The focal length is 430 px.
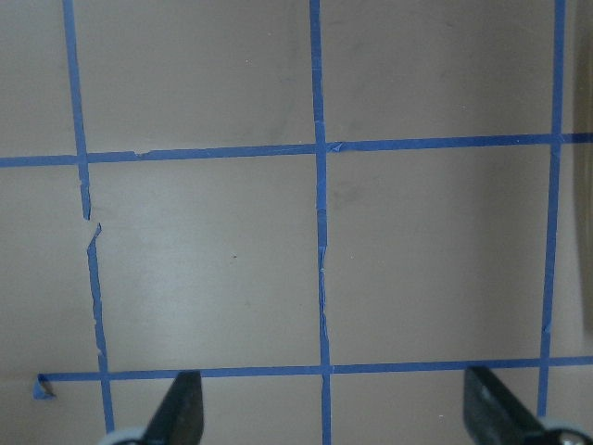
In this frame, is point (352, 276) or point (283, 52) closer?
point (283, 52)

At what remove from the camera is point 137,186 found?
444 mm

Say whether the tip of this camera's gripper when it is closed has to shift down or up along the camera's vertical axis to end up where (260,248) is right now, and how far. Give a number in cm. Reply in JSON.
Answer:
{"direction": "up", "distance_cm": 2.9}

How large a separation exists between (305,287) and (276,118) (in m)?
0.180

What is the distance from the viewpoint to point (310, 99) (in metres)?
0.430

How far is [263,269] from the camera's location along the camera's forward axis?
45.6cm

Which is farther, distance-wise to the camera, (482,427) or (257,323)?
(257,323)

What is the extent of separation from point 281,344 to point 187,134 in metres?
0.244

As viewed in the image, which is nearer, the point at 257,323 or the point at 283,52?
the point at 283,52

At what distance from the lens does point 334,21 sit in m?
0.419

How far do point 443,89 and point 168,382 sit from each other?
1.405 ft

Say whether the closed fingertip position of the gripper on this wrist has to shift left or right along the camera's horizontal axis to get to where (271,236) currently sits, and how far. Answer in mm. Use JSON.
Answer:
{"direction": "left", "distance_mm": 44}

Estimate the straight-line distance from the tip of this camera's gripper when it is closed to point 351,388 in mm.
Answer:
343

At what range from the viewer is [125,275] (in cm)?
45.8

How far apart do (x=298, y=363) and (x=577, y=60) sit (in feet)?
1.387

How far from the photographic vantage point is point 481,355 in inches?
18.41

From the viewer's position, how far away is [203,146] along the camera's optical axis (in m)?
0.438

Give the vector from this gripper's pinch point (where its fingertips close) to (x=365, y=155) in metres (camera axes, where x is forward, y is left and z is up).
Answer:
(0.278, -0.054, 0.126)

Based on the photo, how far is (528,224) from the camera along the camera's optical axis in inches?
17.54

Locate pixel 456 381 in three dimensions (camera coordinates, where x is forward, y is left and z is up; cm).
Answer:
(47.2, -17.0, -17.9)

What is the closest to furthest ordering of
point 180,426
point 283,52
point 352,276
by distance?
point 180,426
point 283,52
point 352,276

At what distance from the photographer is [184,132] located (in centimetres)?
43.6

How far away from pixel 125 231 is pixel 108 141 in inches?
3.70

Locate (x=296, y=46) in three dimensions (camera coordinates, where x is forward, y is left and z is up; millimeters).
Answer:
(422, 5, 171)

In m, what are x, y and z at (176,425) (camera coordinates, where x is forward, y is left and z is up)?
(0.114, 0.033, -0.055)

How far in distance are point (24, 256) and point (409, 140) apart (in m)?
0.422

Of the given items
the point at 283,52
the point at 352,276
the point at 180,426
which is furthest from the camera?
the point at 352,276
